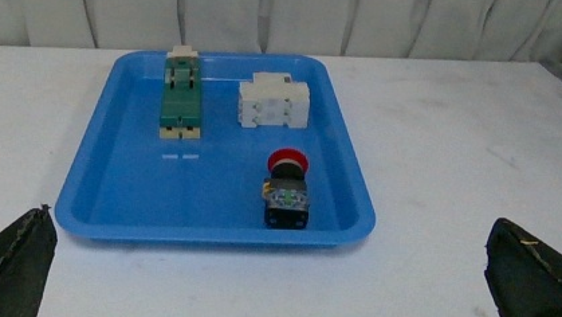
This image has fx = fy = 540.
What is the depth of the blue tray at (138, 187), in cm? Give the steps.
Real span ≈ 26.2 cm
Edge pixels: (81, 145), (353, 152)
Apparent span = √((353 - 81)² + (152 - 145)²) = 272 px
Distance = focal length · real span / apparent span = 540 · 26.2 / 272 = 52.0 cm
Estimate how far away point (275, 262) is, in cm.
43.6
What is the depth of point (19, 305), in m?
0.086
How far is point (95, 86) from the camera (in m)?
0.673
